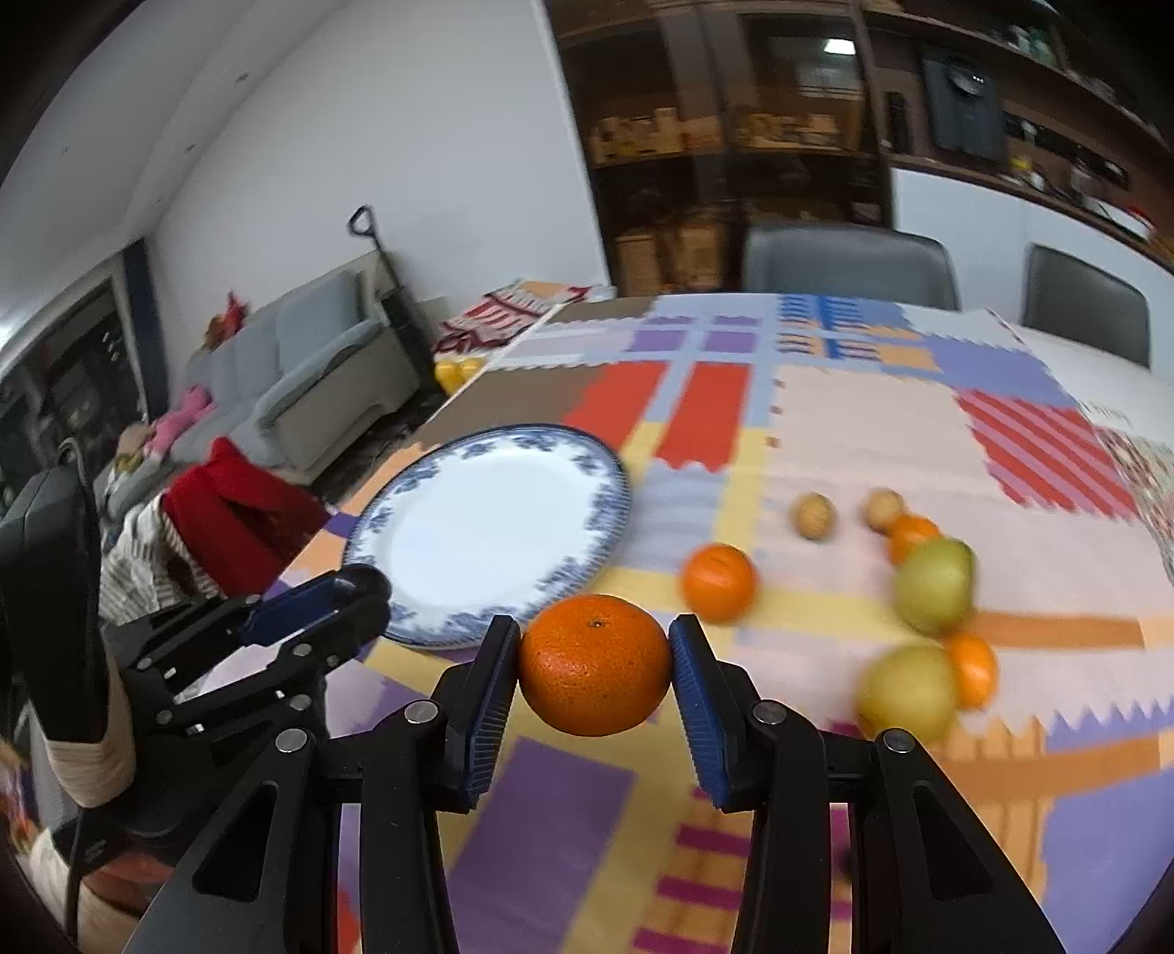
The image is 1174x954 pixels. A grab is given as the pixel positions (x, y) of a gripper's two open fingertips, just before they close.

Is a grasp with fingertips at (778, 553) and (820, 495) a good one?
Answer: Yes

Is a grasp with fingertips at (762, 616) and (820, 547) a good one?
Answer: No

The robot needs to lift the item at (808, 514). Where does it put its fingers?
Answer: [[773, 528], [848, 525]]

